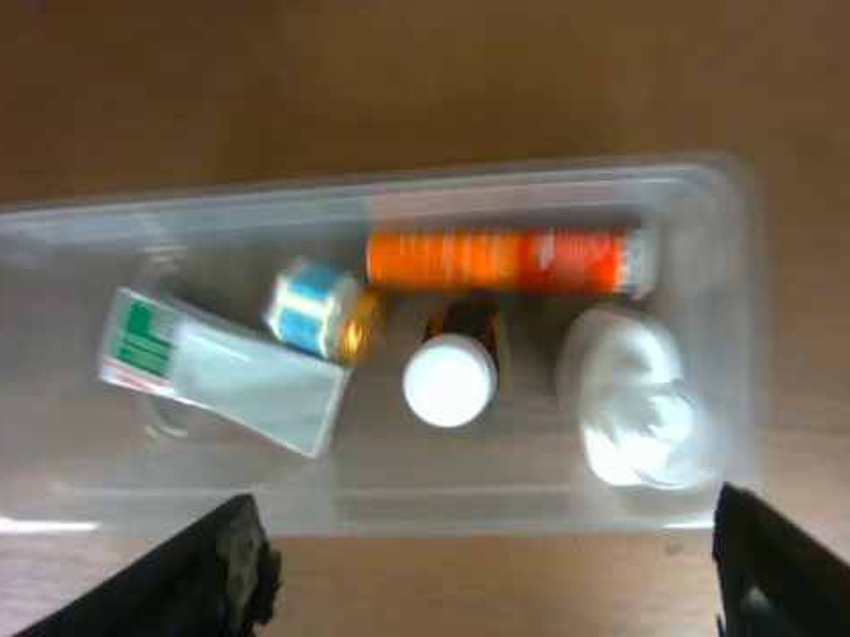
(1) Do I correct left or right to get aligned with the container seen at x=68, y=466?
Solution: left
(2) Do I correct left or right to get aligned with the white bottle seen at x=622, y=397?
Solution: right
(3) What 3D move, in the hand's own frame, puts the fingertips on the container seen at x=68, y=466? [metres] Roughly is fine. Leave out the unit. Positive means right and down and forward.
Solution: -0.24, 0.15, 0.20
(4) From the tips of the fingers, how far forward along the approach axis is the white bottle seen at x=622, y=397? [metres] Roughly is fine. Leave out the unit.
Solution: 0.10
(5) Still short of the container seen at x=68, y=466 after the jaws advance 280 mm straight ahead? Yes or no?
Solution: No
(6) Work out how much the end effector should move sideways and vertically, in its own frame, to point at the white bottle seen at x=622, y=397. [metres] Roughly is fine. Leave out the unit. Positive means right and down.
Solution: 0.05, 0.04
